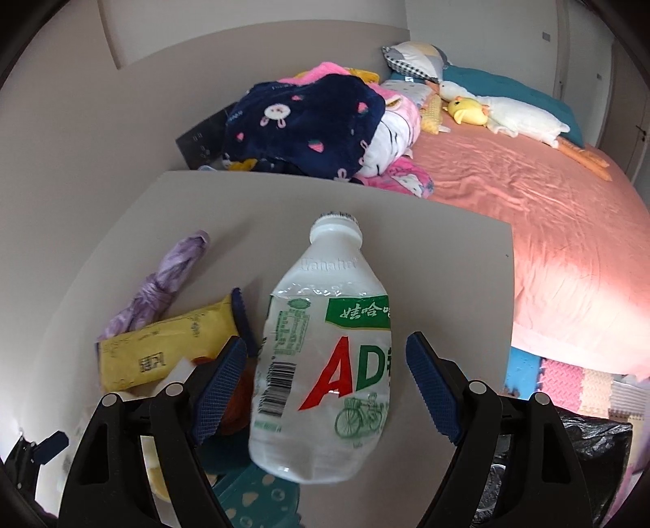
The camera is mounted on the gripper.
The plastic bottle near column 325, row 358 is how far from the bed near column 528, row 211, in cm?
That's roughly 77.7 centimeters.
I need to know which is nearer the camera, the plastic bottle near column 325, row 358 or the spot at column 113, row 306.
The plastic bottle near column 325, row 358 is in front.
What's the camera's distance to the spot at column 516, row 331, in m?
0.633 meters from the camera.
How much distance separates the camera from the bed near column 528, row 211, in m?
It's about 0.543 meters away.
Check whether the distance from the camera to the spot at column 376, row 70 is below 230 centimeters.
yes
